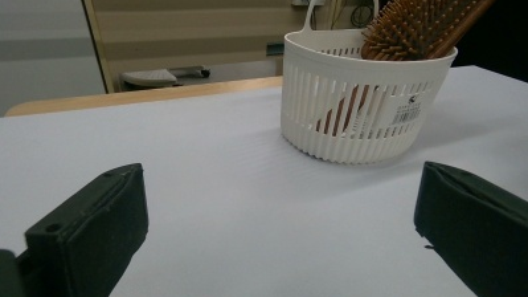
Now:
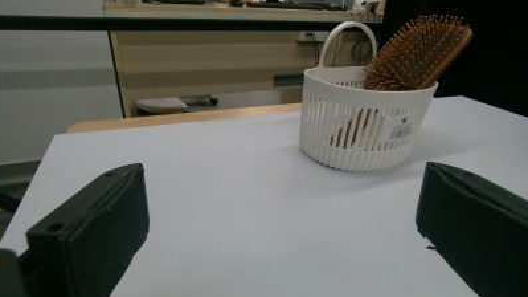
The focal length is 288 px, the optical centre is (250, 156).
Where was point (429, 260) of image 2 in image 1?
[441, 294]
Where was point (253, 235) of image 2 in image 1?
[208, 259]
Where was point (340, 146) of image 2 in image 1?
[329, 133]
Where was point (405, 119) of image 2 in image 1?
[413, 99]
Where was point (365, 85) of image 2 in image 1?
[363, 54]
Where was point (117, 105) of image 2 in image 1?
[97, 79]
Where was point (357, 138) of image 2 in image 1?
[351, 122]
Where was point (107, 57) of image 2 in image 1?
[82, 25]
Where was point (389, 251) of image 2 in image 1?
[388, 280]
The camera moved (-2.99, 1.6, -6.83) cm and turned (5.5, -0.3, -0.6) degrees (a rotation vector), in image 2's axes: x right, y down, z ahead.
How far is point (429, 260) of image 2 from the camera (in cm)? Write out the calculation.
Same point in image 1: (441, 294)
Lens distortion: small
Without the rotation = (441, 294) rotated by (-5.5, 0.3, 0.6) degrees = (452, 333)
Disparity in y = 333 − 260 = 73 px
Pixels from centre = 333 − 156 = 177 px
Depth = (focal length × move down − pixels from centre × move ahead) ÷ disparity = (288 × 1.6 − 177 × (-6.83)) ÷ 73 = (460.8 − (-1208.91)) ÷ 73 = 1669.71 ÷ 73 = 22.9 cm
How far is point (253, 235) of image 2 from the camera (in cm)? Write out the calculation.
Same point in image 1: (208, 259)
Lens distortion: small
Without the rotation = (208, 259) rotated by (-5.5, 0.3, 0.6) degrees = (207, 291)
Disparity in y = 291 − 235 = 56 px
Pixels from centre = 291 − 156 = 135 px
Depth = (focal length × move down − pixels from centre × move ahead) ÷ disparity = (288 × 1.6 − 135 × (-6.83)) ÷ 56 = (460.8 − (-922.05)) ÷ 56 = 1382.85 ÷ 56 = 24.7 cm
